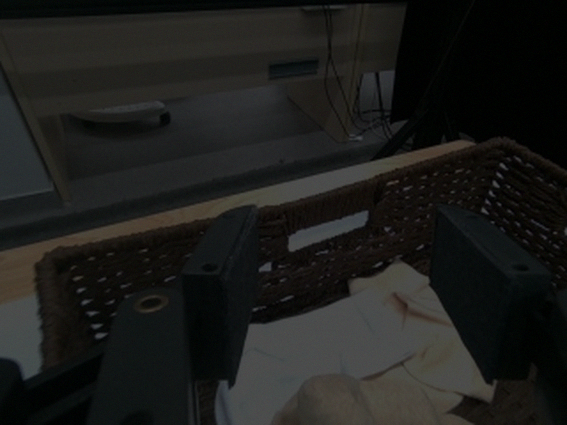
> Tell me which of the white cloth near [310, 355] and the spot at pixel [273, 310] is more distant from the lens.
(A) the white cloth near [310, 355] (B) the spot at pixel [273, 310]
(B)
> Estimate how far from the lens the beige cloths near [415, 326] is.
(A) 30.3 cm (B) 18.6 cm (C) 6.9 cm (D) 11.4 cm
(A)
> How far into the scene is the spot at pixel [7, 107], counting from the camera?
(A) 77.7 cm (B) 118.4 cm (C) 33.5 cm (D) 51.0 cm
(B)
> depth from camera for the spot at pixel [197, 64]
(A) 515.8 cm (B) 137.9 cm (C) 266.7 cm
(B)
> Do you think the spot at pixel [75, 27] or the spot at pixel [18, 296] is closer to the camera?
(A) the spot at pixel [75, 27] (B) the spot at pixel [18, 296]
(B)
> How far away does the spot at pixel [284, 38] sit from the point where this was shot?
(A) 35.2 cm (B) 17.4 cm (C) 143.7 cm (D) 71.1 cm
(C)
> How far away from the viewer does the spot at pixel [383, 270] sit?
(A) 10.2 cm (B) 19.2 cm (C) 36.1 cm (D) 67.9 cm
(C)
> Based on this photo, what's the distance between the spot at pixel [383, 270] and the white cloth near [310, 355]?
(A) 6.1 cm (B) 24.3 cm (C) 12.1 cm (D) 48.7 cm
(C)
